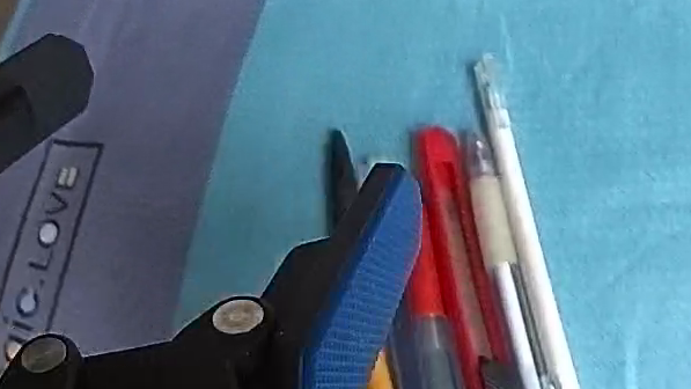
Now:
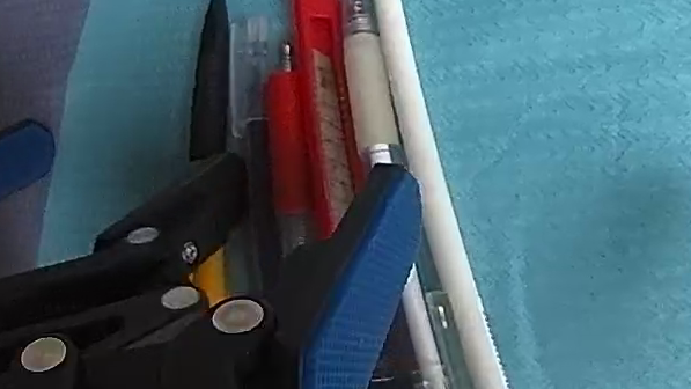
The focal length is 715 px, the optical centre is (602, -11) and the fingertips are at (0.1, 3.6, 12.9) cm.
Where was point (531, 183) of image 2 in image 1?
[646, 295]
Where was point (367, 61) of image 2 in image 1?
[491, 197]
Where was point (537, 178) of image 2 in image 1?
[650, 291]
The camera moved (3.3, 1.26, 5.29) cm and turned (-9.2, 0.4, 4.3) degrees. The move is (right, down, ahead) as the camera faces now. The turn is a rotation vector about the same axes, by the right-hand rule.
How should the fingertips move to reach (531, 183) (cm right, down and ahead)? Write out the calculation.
Match in image 1: (646, 295)
Lens distortion: significant, but it mostly cancels in the depth
With the camera's turn undone = (646, 295) rotated by (9.2, -0.4, -4.3) degrees = (656, 163)
Disparity in x = 656 - 531 = 125 px
Pixels from centre = 656 - 602 = 54 px
Depth = (focal length * move right - pixels from centre * move ahead) / disparity = (715 * 3.3 - 54 * 5.29) / 125 = (2359.5 - 285.66) / 125 = 2073.84 / 125 = 16.6 cm
Right of the camera = (x - centre x) * depth / focal length = (531 - 602) * 16.6 / 715 = -1.6 cm
Down from the camera = (y - centre y) * depth / focal length = (183 - (-11)) * 16.6 / 715 = 4.5 cm
Offset = (right, down, depth) - fingertips = (-1.6, 4.5, 16.6) - (0.1, 3.6, 12.9) = (-1.7, 0.9, 3.7) cm
If I closed now, would that point be between the fingertips? no
